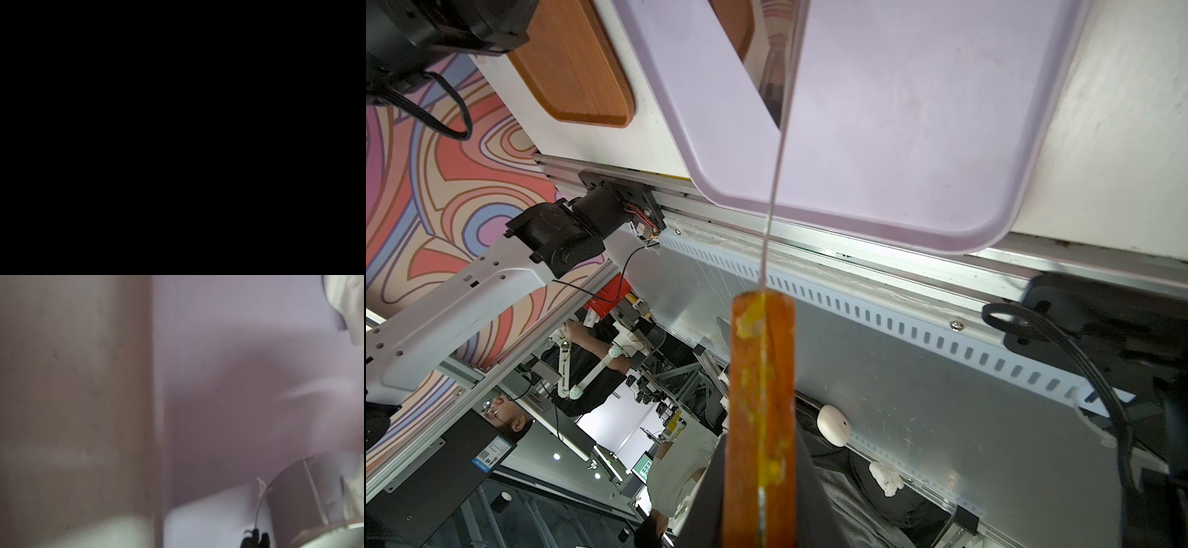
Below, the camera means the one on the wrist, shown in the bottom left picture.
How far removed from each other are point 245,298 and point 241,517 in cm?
9.2

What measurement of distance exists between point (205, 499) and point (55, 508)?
5.0cm

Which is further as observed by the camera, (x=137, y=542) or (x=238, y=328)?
(x=137, y=542)

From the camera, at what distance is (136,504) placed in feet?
0.340

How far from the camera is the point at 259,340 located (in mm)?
92

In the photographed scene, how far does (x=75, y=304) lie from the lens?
0.074 metres

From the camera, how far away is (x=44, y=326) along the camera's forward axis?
74 millimetres

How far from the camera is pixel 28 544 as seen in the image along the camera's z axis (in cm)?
9.6

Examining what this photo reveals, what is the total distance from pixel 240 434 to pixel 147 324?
52 millimetres

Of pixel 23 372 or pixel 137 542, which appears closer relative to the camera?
pixel 23 372

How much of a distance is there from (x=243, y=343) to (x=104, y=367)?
43 mm

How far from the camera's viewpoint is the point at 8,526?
0.092 metres

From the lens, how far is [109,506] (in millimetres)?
100

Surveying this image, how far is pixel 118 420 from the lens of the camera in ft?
0.292

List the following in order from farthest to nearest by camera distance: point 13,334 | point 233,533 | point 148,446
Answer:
point 233,533 > point 148,446 > point 13,334

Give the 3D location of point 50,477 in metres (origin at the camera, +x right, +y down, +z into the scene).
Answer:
(-0.035, 0.017, 0.090)

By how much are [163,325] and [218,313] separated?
17 millimetres

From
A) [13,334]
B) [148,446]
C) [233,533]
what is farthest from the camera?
[233,533]

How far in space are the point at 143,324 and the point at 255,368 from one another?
0.041 meters

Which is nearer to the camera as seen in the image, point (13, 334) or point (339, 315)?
point (13, 334)

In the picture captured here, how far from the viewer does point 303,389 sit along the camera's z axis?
0.353ft

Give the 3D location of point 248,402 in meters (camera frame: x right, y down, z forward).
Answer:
(0.026, -0.003, 0.100)

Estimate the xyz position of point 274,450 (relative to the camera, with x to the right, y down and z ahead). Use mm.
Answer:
(42, 17, 116)
